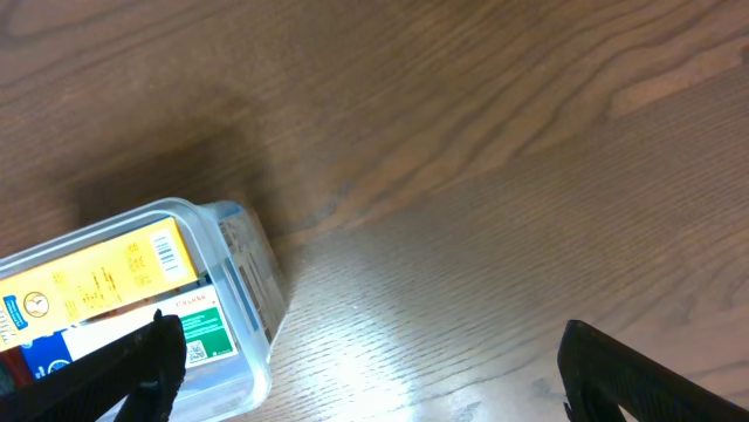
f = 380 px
The TCP must translate sideways to align with the yellow box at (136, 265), by 5.4 inches left.
The TCP must translate sideways to align with the container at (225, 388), by 3.9 inches left.
The TCP, moving up or down in the tool frame to center on the container, needs to go 5.7 inches down.
The approach depth from the fingertips to the container is about 4.3 inches.
